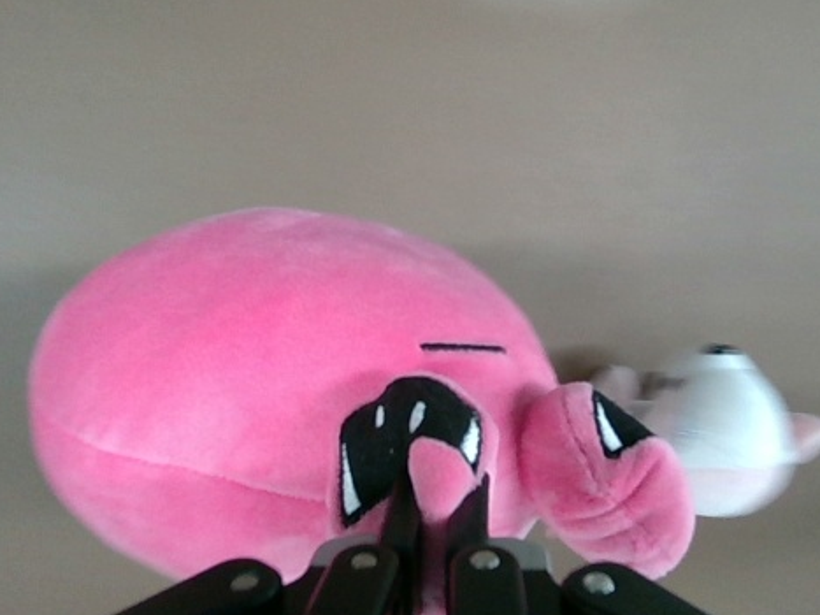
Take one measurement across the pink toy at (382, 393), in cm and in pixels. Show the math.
Actual span ≈ 14.8 cm
Endpoints: (30, 395), (594, 392)
Span in the image = √((594 − 30)² + (395 − 392)²) = 564 px
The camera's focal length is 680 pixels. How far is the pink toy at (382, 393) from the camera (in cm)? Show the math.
Distance = focal length × actual span / span in the image = 680 × 14.8 / 564 = 17.8 cm
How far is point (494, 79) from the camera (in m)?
0.526
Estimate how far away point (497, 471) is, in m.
0.178
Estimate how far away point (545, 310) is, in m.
0.547
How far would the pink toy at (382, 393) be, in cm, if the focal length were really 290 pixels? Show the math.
Distance = focal length × actual span / span in the image = 290 × 14.8 / 564 = 7.6 cm
